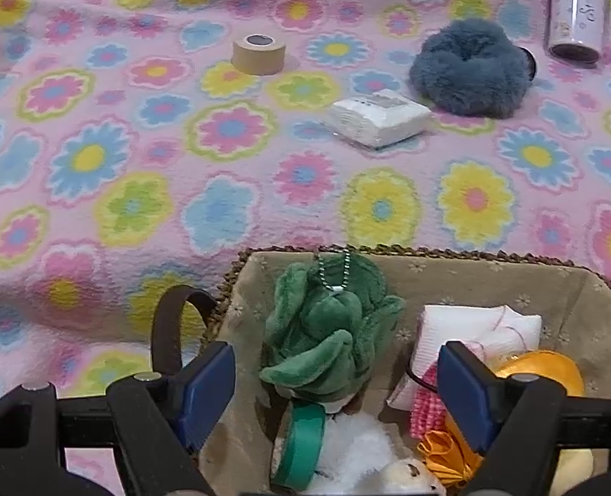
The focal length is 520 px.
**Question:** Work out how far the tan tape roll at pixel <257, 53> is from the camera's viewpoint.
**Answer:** 42.7 cm

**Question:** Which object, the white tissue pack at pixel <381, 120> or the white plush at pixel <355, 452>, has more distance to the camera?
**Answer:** the white tissue pack

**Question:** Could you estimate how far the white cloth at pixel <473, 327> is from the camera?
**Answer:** 26.9 cm

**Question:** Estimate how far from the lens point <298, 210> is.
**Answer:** 31.5 cm

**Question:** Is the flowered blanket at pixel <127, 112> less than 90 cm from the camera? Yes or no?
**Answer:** yes

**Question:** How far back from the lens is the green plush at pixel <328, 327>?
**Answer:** 25.4 cm

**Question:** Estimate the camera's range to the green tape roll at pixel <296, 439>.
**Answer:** 24.2 cm

